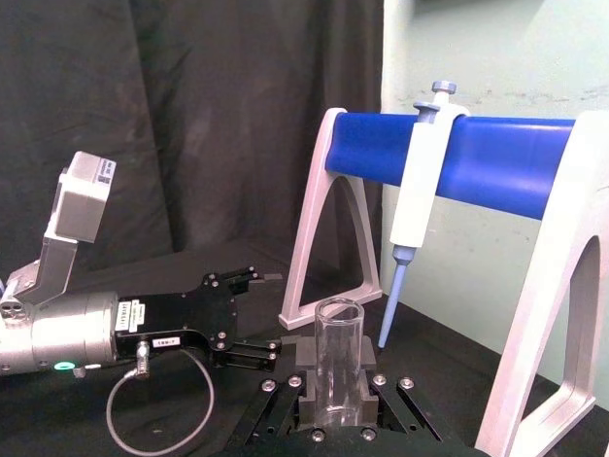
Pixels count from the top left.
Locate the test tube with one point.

(339, 356)

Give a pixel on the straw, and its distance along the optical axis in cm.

Not found

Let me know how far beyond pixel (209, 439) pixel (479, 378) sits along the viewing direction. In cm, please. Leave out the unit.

8

